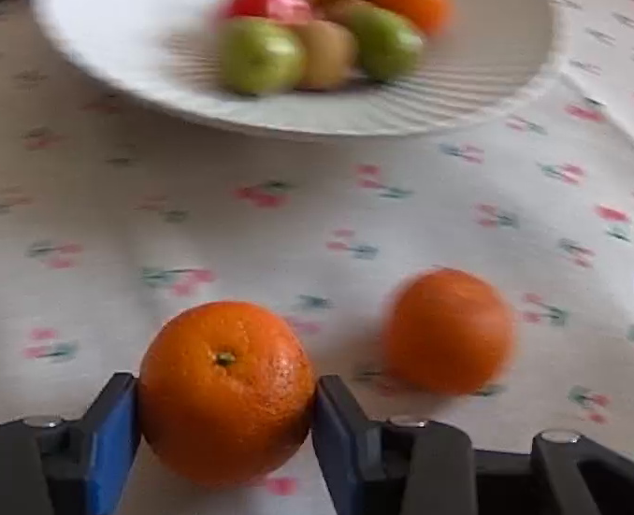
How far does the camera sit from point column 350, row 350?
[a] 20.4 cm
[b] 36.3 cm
a
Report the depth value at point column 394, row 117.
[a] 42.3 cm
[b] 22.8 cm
b
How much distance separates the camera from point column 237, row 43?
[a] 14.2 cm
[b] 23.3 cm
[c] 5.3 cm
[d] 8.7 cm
b
